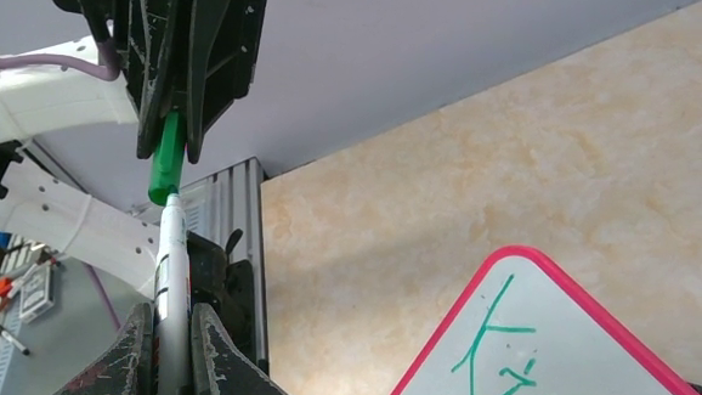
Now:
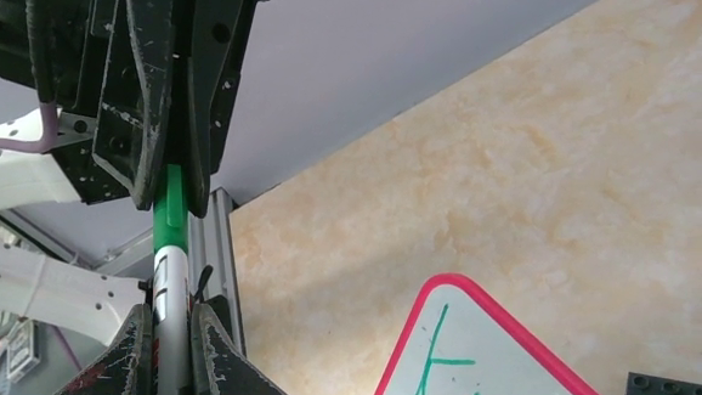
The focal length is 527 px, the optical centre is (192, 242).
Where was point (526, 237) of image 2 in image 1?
[562, 237]
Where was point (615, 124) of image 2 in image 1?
[667, 139]
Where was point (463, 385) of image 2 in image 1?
[518, 352]
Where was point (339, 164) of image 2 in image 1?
[379, 147]
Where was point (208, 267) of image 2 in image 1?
[237, 231]
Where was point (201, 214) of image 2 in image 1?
moved
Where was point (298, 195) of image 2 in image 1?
[333, 172]
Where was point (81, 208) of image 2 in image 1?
[114, 159]
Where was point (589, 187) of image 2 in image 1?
[632, 197]
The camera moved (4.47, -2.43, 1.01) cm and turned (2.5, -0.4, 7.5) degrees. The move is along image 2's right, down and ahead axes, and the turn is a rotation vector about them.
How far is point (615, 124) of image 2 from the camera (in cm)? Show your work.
In image 1: (667, 139)
Lens distortion: too large to triangulate
Depth by eye ~ 49.2 cm
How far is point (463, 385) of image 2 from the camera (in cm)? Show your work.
In image 1: (518, 352)
Lens distortion: small
Corrected for the turn = (518, 352) rotated by (-2.5, 0.4, -7.5) degrees = (539, 332)
Disparity in x = 539 - 463 = 76 px
Pixels from centre = 539 - 192 = 347 px
Depth = (focal length * move right - pixels from centre * move ahead) / disparity = (527 * 4.47 - 347 * 1.01) / 76 = (2355.69 - 350.47) / 76 = 2005.22 / 76 = 26.4 cm
